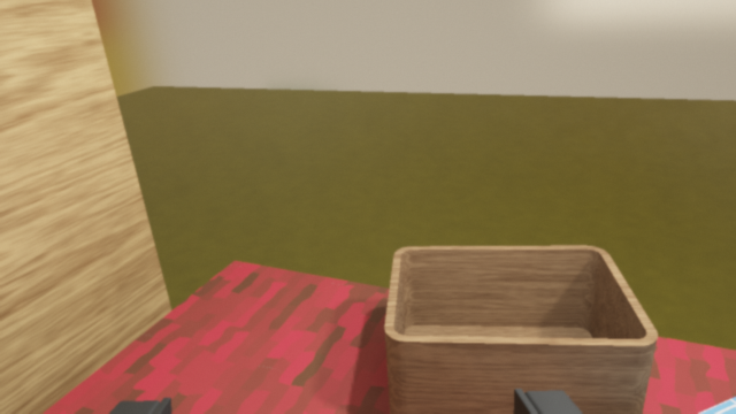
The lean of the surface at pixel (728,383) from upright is 90°.
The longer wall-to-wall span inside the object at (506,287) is 20.6 centimeters.
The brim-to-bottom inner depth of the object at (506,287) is 10.1 centimeters.
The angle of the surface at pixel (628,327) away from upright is 0°.
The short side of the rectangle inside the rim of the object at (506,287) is 14.9 centimeters.
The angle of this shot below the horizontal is 24°.
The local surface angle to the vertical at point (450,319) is 0°.
